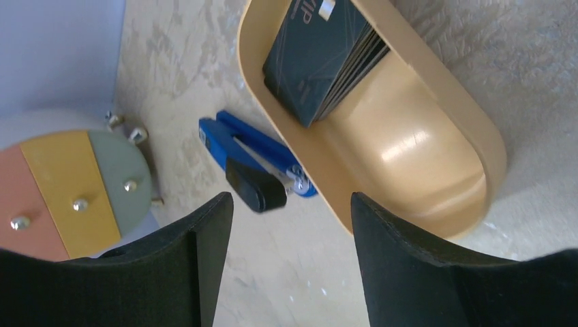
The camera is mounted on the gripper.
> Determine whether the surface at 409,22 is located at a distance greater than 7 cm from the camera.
yes
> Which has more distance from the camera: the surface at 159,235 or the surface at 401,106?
the surface at 401,106
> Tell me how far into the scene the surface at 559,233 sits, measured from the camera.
approximately 15.2 cm
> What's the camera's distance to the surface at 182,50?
approximately 35.6 cm
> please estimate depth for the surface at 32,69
approximately 49.1 cm
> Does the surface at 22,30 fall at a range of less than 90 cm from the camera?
yes
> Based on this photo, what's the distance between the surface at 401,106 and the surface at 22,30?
approximately 54.8 cm
